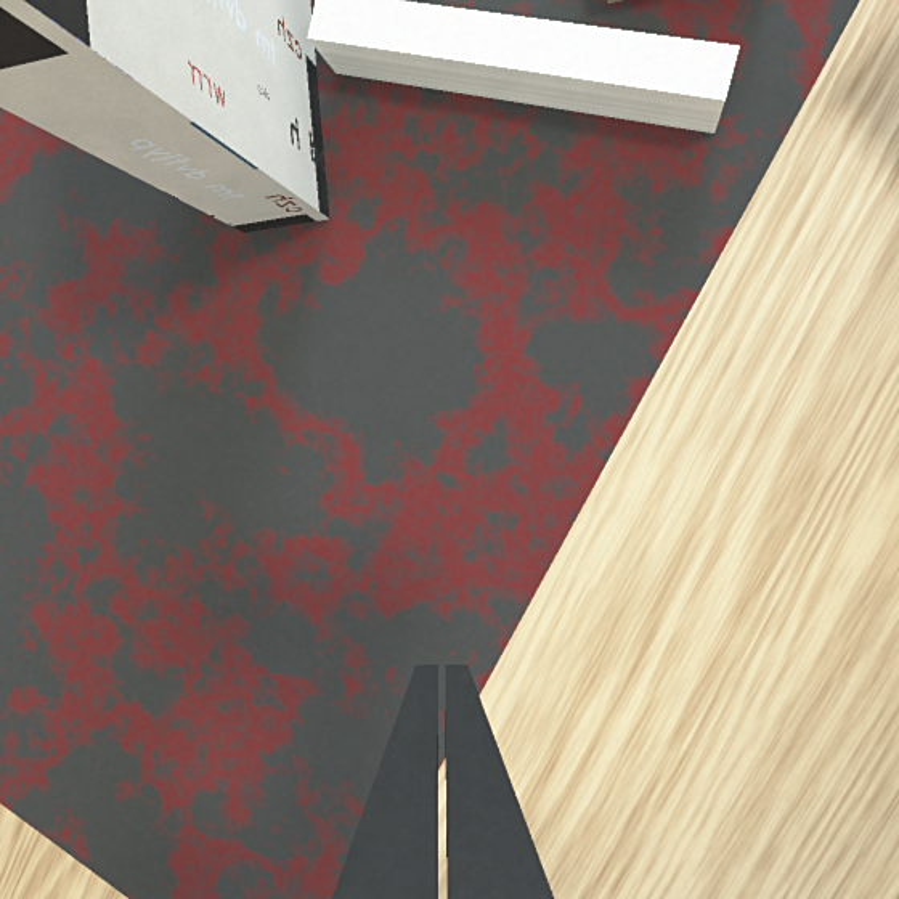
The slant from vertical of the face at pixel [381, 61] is 0°.
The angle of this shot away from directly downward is 13°.
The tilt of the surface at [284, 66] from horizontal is 90°.
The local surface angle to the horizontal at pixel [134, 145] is 90°.
